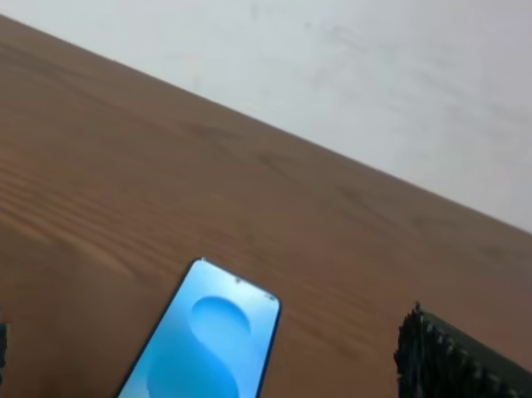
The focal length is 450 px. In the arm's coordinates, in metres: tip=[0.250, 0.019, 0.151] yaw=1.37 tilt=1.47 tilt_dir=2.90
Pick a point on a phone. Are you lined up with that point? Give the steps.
Phone: at (205, 346)
Where the gripper would land if it went straight down: below the picture
Gap right in the picture ≈ 0.058 m
Gap up in the picture ≈ 0.118 m
Picture right, in the arm's axes = (cos(yaw), sin(yaw)) = (cos(1.37), sin(1.37)) = (0.199, 0.980)
Picture up, in the arm's axes = (-sin(yaw), cos(yaw)) = (-0.980, 0.199)
Move = gap right × picture right + gap up × picture up = 0.058 × (0.199, 0.980) + 0.118 × (-0.980, 0.199) = (-0.104, 0.080) m
New position = tip + move = (0.250, 0.019) + (-0.104, 0.080) = (0.146, 0.099) m
Distance to move = √((-0.104)² + 0.080²) = 0.131 m
Lined up (within 0.02 m)? 0.131 ≥ 0.02, so no
